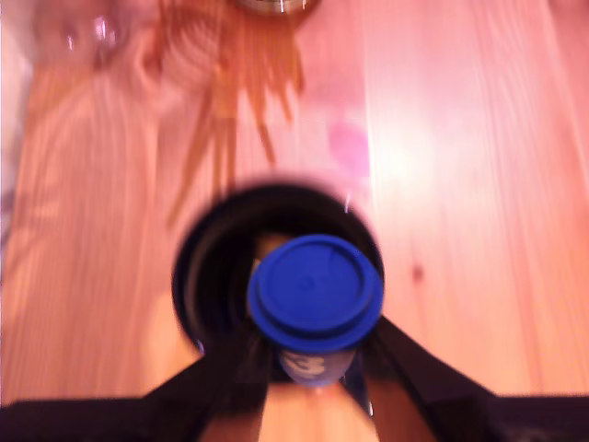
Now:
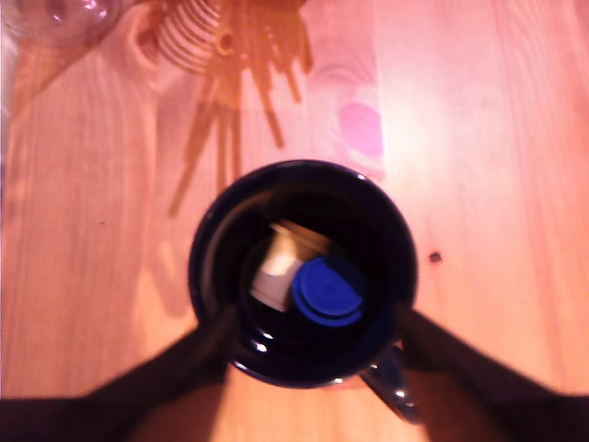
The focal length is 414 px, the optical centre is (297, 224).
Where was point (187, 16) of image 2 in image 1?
[189, 42]
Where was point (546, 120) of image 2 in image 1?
[526, 144]
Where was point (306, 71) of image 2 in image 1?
[299, 94]
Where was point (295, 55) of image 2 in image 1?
[289, 78]
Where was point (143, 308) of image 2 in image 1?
[138, 315]
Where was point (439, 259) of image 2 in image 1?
[420, 274]
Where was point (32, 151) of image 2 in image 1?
[41, 166]
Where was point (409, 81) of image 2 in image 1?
[396, 105]
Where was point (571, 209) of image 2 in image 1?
[549, 229]
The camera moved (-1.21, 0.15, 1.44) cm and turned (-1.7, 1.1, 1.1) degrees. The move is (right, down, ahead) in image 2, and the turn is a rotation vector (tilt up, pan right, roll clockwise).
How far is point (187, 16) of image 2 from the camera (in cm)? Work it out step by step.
In image 1: (189, 42)
Lens distortion: small
Without the rotation = (189, 42) rotated by (1.7, -1.1, -1.1) degrees = (175, 28)
Disparity in x = 175 - 187 = -12 px
Pixels from centre = 175 - 297 = -122 px
Depth = (focal length * move right - pixels from centre * move ahead) / disparity = (414 * (-1.21) - (-122) * 1.44) / (-12) = (-500.94 - (-175.68)) / (-12) = -325.26 / (-12) = 27.1 cm
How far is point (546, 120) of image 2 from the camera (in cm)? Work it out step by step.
In image 1: (526, 144)
Lens distortion: small
Without the rotation = (526, 144) rotated by (1.7, -1.1, -1.1) degrees = (515, 128)
Disparity in x = 515 - 546 = -31 px
Pixels from centre = 515 - 297 = 218 px
Depth = (focal length * move right - pixels from centre * move ahead) / disparity = (414 * (-1.21) - 218 * 1.44) / (-31) = (-500.94 - 313.92) / (-31) = -814.86 / (-31) = 26.3 cm
